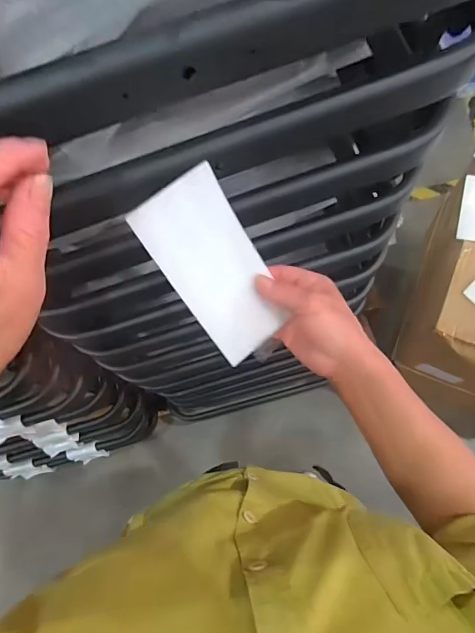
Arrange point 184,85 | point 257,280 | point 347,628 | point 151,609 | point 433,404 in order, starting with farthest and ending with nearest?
1. point 433,404
2. point 257,280
3. point 184,85
4. point 151,609
5. point 347,628

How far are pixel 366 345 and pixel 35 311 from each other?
9.40 inches

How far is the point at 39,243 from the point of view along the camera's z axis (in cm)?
20.6

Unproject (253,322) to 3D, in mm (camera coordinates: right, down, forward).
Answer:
(15, 9, 345)

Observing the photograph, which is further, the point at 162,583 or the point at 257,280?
the point at 257,280

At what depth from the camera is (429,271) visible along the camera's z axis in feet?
3.234

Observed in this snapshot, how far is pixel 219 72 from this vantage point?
26.2cm

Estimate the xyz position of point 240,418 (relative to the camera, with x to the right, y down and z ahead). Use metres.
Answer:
(0.011, 0.357, 1.274)

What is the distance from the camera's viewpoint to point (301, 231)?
1.598 ft

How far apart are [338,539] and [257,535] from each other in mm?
79

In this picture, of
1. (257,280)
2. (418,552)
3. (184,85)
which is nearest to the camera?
(418,552)

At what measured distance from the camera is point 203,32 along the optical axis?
24.8 centimetres

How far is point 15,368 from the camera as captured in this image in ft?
2.054

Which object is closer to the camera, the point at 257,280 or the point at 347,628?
the point at 347,628

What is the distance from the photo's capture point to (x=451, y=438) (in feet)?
1.021

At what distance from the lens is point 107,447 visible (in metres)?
1.097

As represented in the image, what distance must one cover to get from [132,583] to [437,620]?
170mm

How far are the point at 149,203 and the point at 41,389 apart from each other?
1.752ft

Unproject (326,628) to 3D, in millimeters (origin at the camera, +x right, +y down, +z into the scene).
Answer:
(44, 154, 164)

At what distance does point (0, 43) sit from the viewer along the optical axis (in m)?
0.374

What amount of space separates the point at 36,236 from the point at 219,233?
155 mm

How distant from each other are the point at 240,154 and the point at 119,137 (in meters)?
0.238

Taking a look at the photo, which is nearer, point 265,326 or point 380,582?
point 380,582
